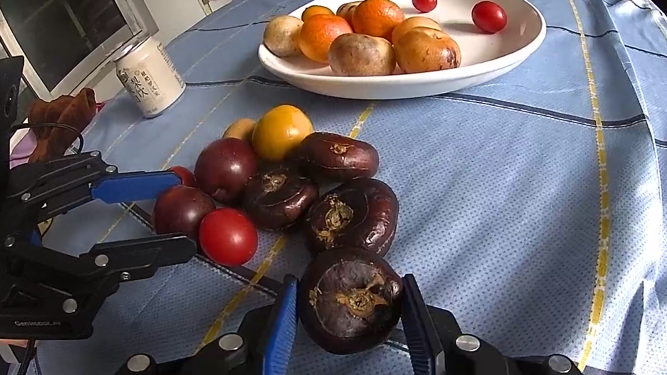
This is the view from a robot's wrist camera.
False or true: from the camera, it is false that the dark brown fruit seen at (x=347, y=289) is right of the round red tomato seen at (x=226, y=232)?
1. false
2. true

1. false

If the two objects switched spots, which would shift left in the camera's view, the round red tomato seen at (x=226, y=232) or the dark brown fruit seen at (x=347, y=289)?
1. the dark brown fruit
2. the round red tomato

1. the dark brown fruit

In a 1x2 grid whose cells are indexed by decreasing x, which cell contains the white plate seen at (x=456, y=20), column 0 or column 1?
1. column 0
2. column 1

1. column 0

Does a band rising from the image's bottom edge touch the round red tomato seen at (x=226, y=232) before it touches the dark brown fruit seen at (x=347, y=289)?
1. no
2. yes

1. no

